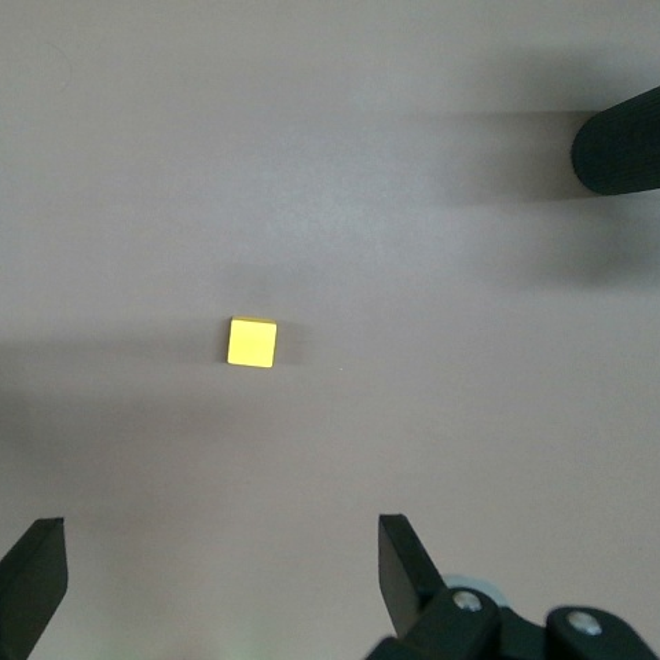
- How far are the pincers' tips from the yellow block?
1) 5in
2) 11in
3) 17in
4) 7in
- 3
